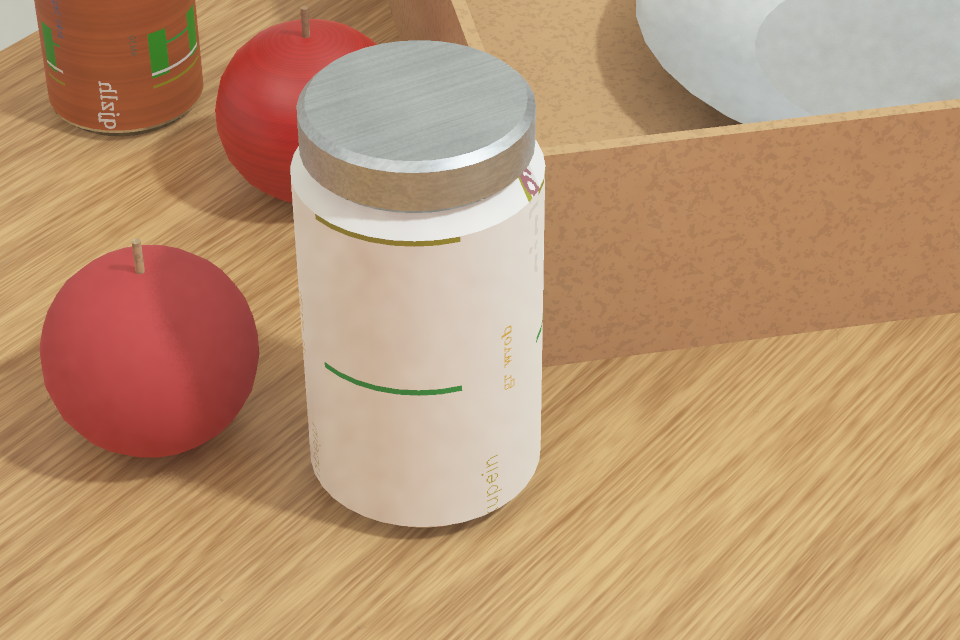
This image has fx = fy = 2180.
Question: Not the pixel distance, the real one: how far is pixel <632, 207> from pixel <326, 337> in meters?
Answer: 0.11

Question: Is the jar at <420, 280> or is pixel <561, 278> the farther one from the camera?
Answer: pixel <561, 278>

Question: Could you figure out which of pixel <98, 22> and pixel <146, 355> is farther away?
Answer: pixel <98, 22>

Question: Let me know the depth of pixel <312, 54>. Give it in meters.
Answer: 0.67

Question: Straight-line distance, the jar at <420, 280> to pixel <312, 54> in meters?
Answer: 0.17

Question: What is the distance between the camera and pixel <326, 337> in meters?
Answer: 0.55

Question: Find the distance between pixel <561, 278> and pixel <93, 600>. Give it in meters.
Answer: 0.16

